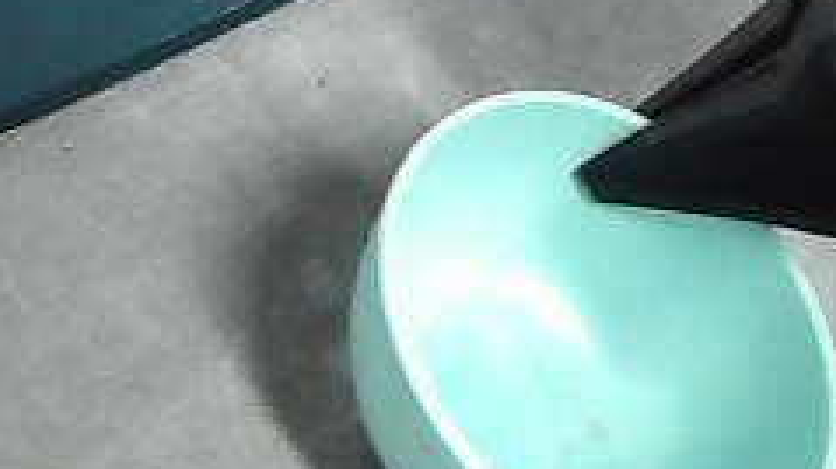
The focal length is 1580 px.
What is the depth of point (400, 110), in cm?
43.5
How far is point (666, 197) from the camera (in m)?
0.379
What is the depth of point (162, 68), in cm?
41.0
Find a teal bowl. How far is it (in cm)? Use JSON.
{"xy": [592, 383], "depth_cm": 40.7}
